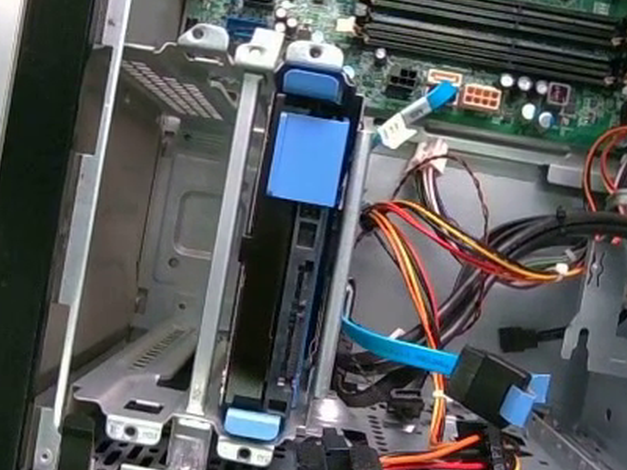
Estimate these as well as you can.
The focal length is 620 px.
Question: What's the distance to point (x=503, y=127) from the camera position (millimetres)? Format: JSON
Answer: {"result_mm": 331}

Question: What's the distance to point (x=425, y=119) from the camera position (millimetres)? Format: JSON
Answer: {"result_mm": 336}

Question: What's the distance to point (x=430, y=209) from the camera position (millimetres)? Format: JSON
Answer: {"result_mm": 309}

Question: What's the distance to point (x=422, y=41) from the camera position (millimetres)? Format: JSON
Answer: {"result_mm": 322}

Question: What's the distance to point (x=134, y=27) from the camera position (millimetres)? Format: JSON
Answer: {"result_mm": 268}

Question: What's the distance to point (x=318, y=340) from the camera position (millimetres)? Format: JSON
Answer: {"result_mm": 202}

